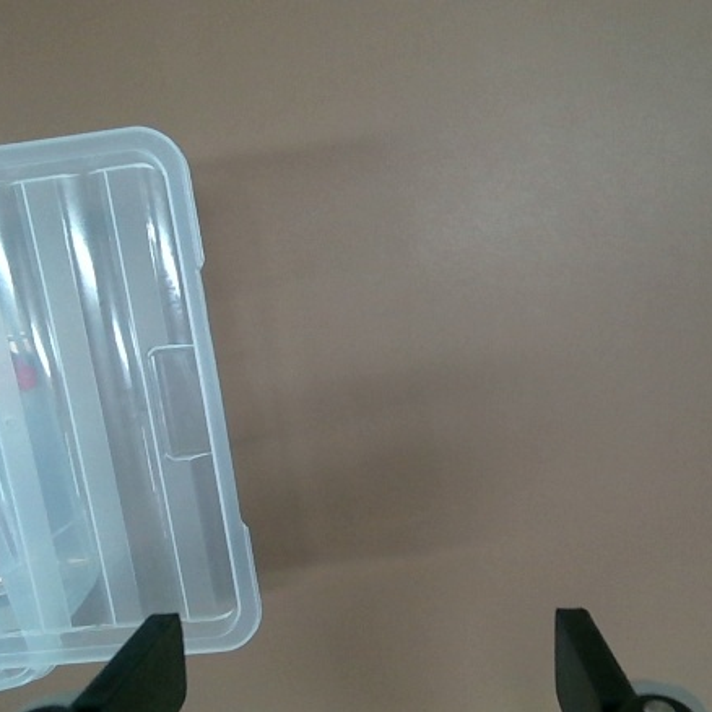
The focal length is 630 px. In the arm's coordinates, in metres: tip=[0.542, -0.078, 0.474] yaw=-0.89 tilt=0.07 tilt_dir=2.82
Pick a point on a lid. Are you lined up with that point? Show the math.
Lid: at (62, 504)
Where the gripper would land: (425, 379)
Offset right in the picture ≈ -0.288 m
Offset up in the picture ≈ -0.081 m
Picture right, in the arm's axes = (cos(yaw), sin(yaw)) = (cos(-0.89), sin(-0.89)) = (0.629, -0.777)
Picture up, in the arm's axes = (-sin(yaw), cos(yaw)) = (0.777, 0.629)
Move = offset right · picture right + offset up · picture up = -0.288 · (0.629, -0.777) + (-0.081) · (0.777, 0.629) = (-0.244, 0.173) m
Goal = tip + move = (0.542, -0.078) + (-0.244, 0.173) = (0.298, 0.095) m
Distance to move = √((-0.244)² + 0.173²) = 0.299 m
Lined up (within 0.02 m)? 0.299 ≥ 0.02, so no
